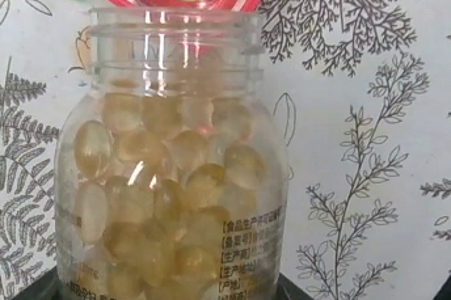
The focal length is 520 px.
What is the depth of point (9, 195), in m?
0.22
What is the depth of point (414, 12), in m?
0.16
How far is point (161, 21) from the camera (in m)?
0.09
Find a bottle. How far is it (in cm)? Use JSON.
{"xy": [172, 185], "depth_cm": 9.6}
